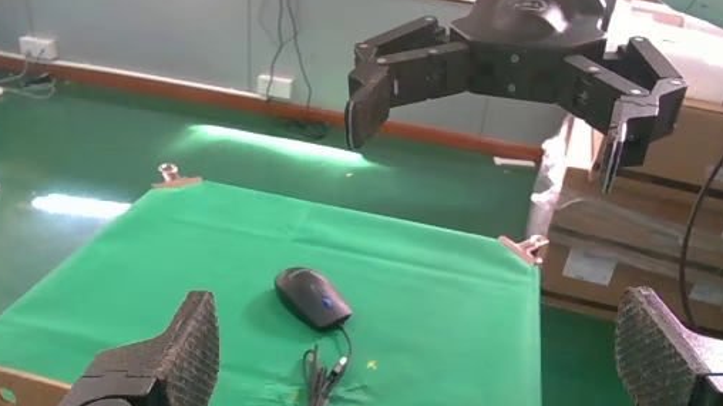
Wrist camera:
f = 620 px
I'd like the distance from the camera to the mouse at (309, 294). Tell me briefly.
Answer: The mouse at (309, 294) appears at a camera distance of 0.740 m.
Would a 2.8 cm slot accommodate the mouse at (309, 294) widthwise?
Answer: no
